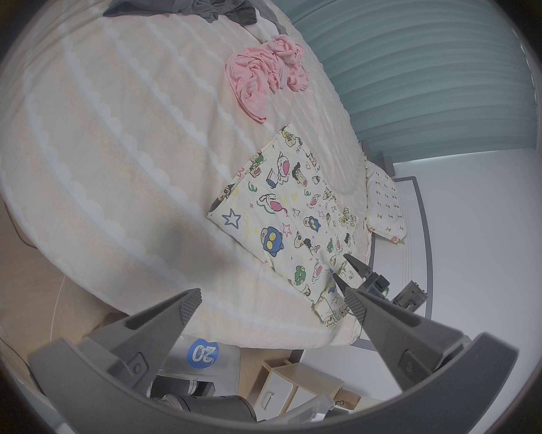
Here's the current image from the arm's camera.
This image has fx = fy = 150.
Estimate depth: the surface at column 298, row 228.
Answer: About 32.2 cm
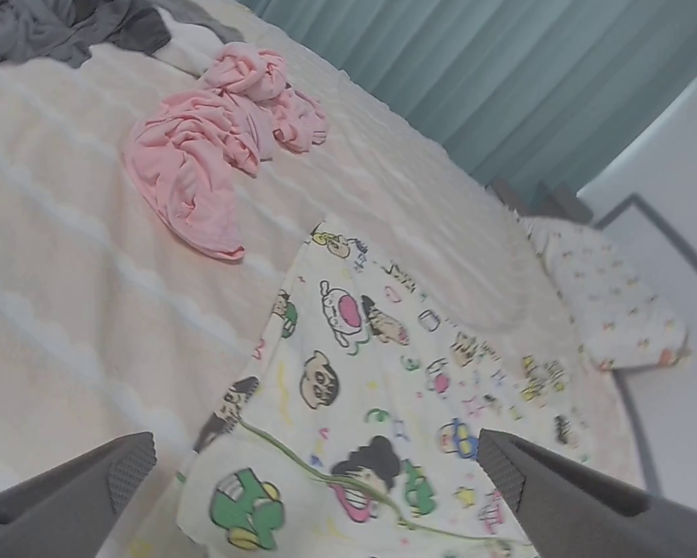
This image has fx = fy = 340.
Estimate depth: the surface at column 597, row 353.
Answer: About 79.9 cm
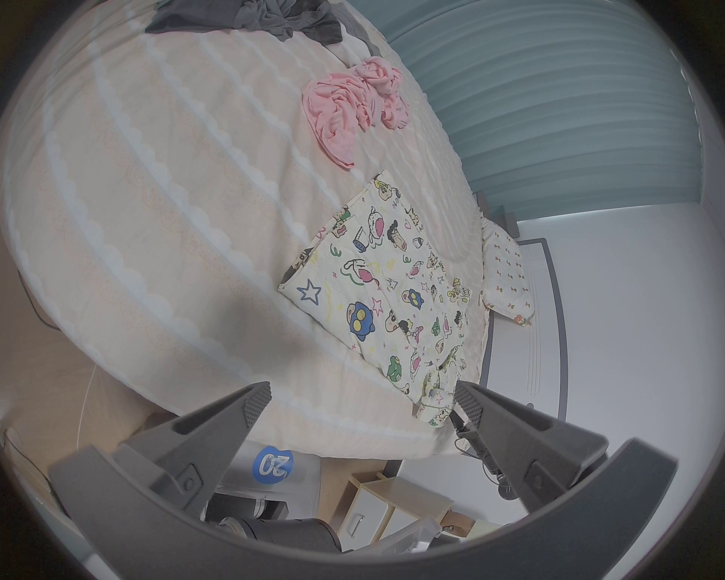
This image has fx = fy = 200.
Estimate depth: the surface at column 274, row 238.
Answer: About 19.1 cm
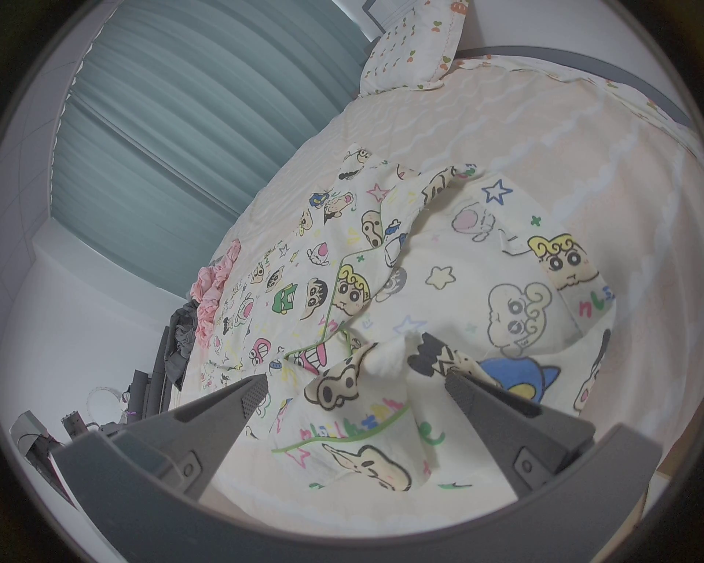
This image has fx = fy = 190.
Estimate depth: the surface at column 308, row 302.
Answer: About 21.1 cm
